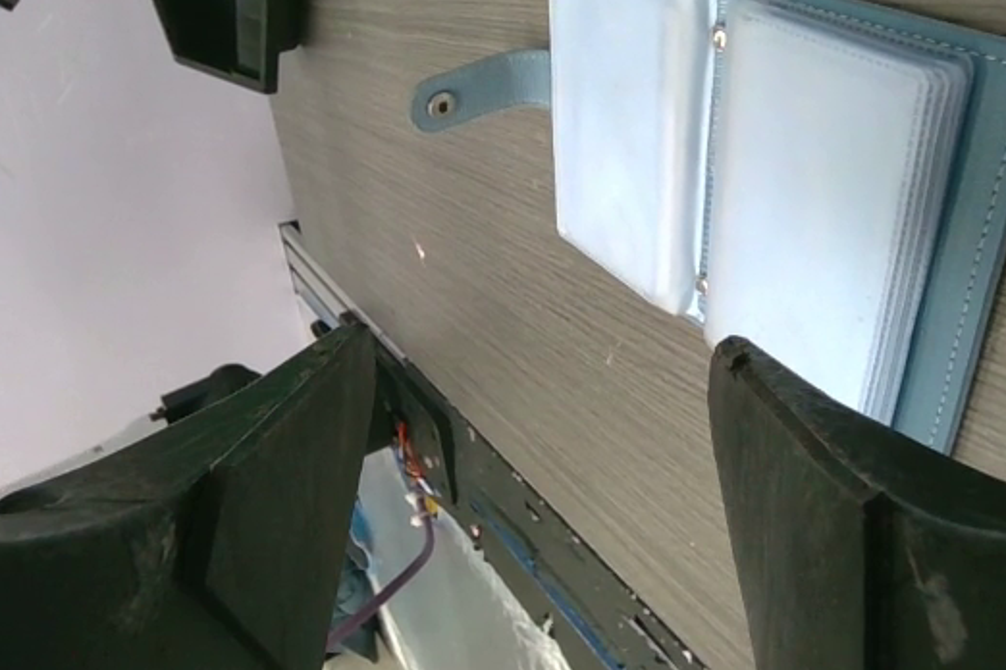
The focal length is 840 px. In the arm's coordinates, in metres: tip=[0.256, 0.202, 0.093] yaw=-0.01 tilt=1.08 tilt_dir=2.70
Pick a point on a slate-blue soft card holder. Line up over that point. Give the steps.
Slate-blue soft card holder: at (500, 81)
Going straight down, the gripper lands at: (819, 249)
Error right in the image ≈ -0.125 m
Error up in the image ≈ 0.006 m
Image right, in the arm's axes = (cos(yaw), sin(yaw)) = (cos(-0.01), sin(-0.01)) = (1.000, -0.010)
Image up, in the arm's axes = (-sin(yaw), cos(yaw)) = (0.010, 1.000)
Move = error right × image right + error up × image up = -0.125 × (1.000, -0.010) + 0.006 × (0.010, 1.000) = (-0.125, 0.007) m
Target = tip + move = (0.256, 0.202) + (-0.125, 0.007) = (0.131, 0.209) m
Length of the move = √((-0.125)² + 0.007²) = 0.125 m
Lined up already (within 0.02 m)? 0.125 ≥ 0.02, so no
